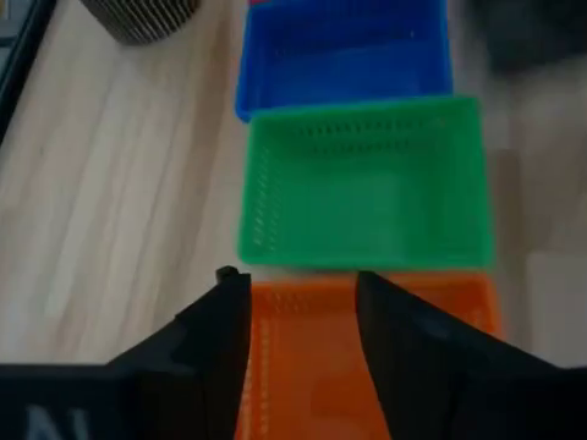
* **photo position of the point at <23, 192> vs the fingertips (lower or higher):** Higher.
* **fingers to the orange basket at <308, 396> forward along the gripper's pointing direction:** 12.8 centimetres.
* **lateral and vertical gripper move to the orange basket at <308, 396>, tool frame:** Right by 1.4 centimetres; down by 15.8 centimetres.
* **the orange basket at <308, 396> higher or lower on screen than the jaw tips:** Lower.
